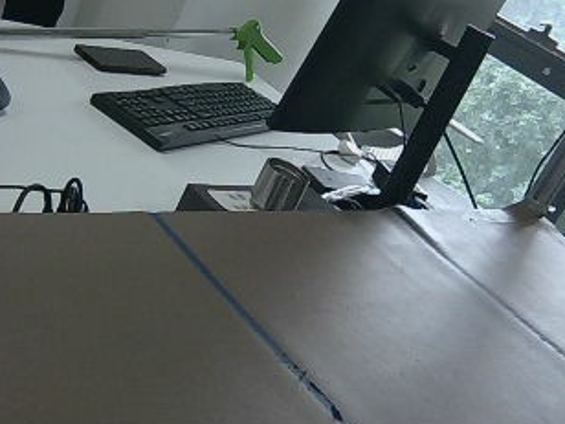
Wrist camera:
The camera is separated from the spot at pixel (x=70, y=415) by 0.519m.
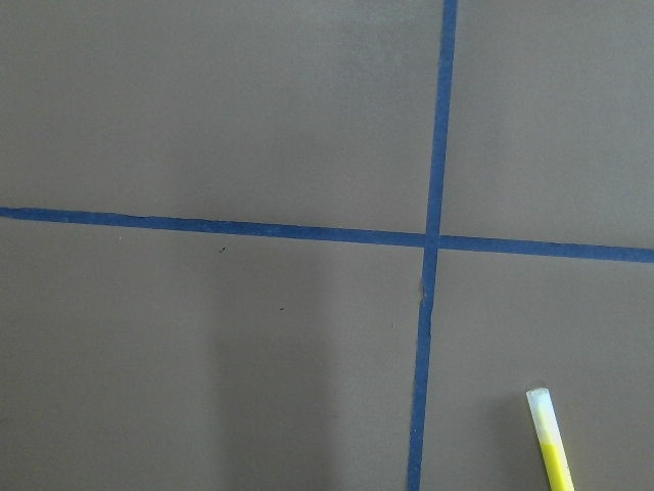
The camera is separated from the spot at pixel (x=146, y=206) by 0.372m.
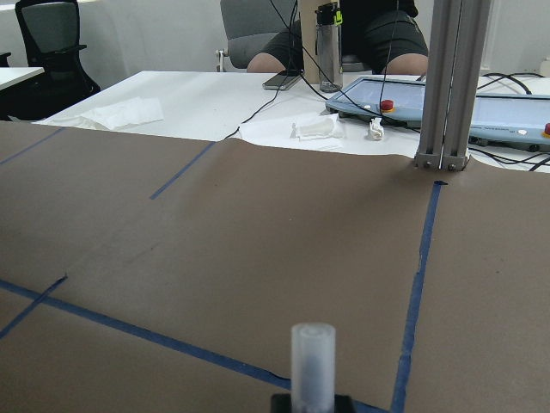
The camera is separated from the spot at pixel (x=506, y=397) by 0.311m.
